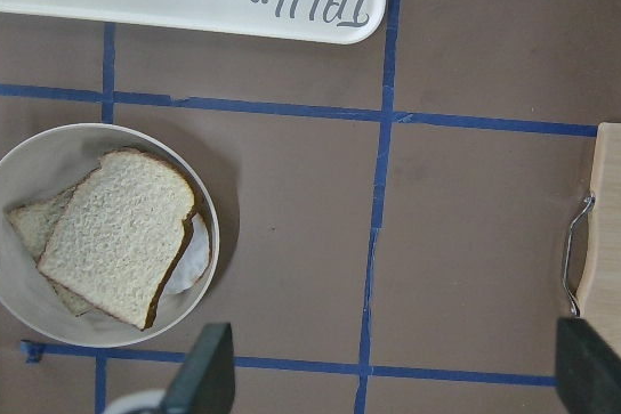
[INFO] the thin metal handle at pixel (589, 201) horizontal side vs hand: right
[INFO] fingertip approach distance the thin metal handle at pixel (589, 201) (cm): 30.8
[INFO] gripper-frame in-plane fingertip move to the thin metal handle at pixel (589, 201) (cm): right 19.7, down 2.9
